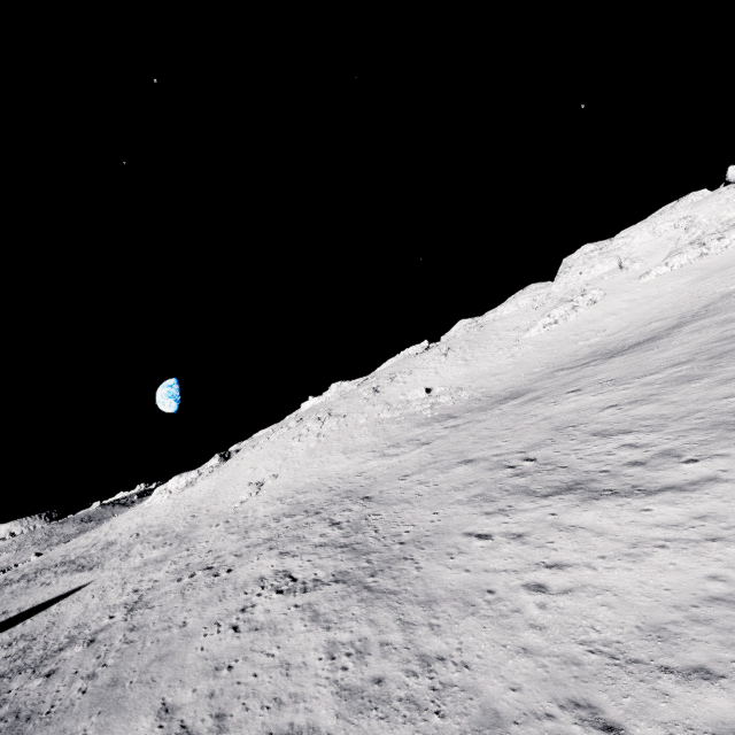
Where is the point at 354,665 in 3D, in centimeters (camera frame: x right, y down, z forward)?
(-37, 834, 1028)

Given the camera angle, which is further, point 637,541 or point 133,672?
point 133,672

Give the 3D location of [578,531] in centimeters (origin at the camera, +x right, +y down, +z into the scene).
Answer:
(695, 540, 1212)

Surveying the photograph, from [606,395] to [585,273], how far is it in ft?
153

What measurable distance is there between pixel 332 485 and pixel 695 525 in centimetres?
2377

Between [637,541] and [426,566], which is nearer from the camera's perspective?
[637,541]

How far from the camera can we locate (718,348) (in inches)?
824

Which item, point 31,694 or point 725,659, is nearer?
point 725,659

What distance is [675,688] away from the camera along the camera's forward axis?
6.82 m

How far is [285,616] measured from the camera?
13797 mm

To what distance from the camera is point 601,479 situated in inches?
567

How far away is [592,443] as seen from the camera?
17.3 m

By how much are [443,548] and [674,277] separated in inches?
1920

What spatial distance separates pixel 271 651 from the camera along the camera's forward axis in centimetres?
1212

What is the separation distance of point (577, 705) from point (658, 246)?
6577 cm

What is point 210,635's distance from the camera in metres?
14.4

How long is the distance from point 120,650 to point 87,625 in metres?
8.73

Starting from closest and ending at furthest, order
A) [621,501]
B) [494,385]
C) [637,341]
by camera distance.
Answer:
1. [621,501]
2. [637,341]
3. [494,385]

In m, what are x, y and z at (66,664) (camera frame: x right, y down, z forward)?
(-14.01, 13.80, 17.08)

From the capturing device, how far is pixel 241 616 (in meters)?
15.0

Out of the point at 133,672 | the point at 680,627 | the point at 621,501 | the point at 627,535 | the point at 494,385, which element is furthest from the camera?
the point at 494,385

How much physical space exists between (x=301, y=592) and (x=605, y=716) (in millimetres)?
11231

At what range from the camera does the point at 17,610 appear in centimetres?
3016
